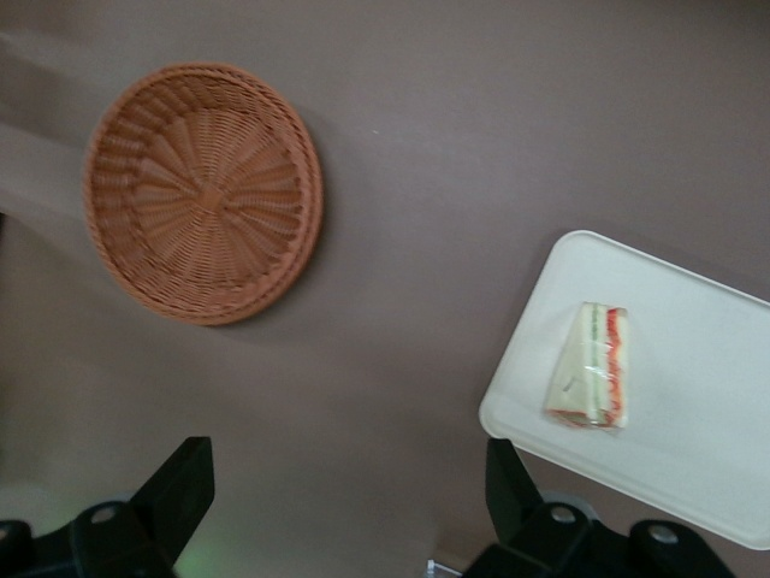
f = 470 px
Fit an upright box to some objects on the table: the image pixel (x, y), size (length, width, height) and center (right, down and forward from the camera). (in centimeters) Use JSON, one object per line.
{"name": "brown wicker basket", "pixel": [203, 193], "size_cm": [28.3, 28.2, 5.6], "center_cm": [-20.8, -10.6, 55.4]}

